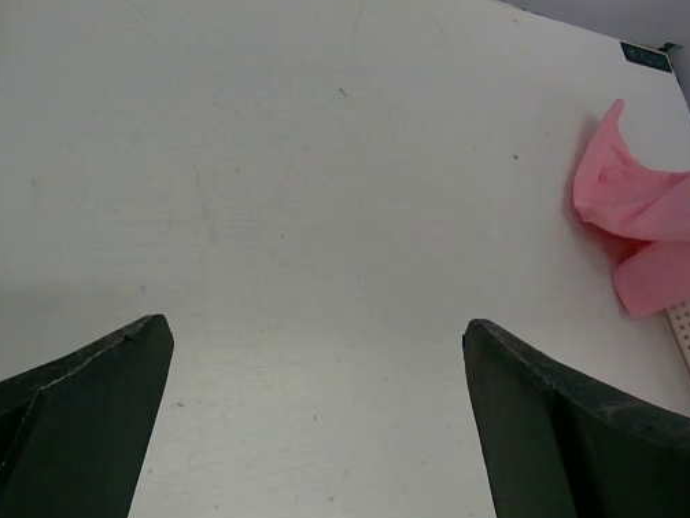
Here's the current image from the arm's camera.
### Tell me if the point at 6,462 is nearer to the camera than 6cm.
no

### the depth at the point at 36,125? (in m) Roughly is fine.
0.36m

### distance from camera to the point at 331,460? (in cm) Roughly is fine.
38cm

